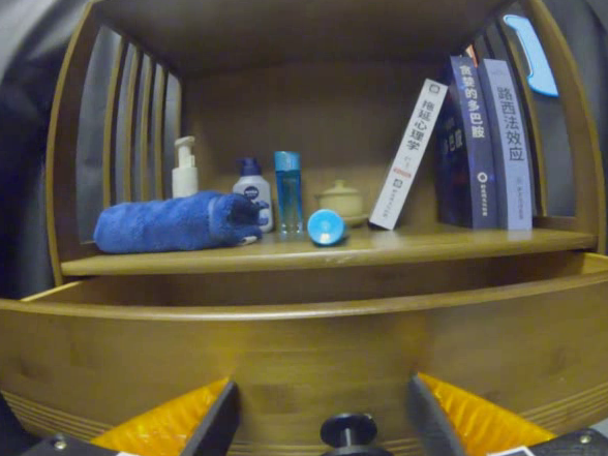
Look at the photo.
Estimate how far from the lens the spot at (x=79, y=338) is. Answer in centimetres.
Around 14.8 centimetres
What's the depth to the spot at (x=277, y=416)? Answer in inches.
Around 5.6 inches
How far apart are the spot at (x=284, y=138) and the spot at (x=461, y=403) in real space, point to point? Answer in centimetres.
Around 57.4 centimetres
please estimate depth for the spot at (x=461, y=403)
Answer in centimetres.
Around 10.4 centimetres
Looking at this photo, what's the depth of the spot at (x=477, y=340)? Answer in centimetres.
Around 13.9 centimetres
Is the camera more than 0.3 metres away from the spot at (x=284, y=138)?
Yes
